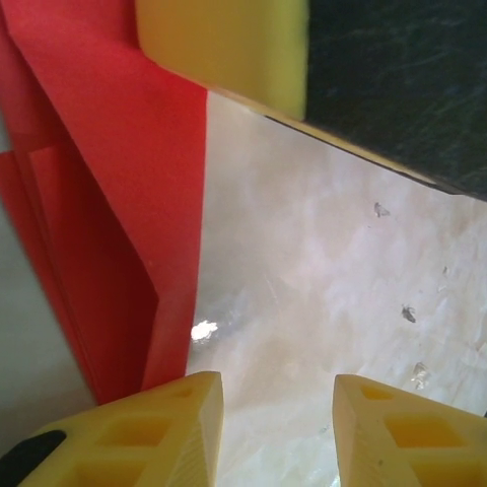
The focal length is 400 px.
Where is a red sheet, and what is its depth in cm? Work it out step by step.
Location: (107, 127)
Opposite edges: (6, 205), (203, 177)
Size in pixels = sqrt((203 - 6)**2 + (205 - 177)**2) = 199 px
True size ~ 4.0 cm
Depth = focal length * true size / size in pixels = 400 * 4.0 / 199 = 8.0 cm
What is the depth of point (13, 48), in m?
0.066
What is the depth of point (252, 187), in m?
0.109
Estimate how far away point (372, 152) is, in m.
0.050
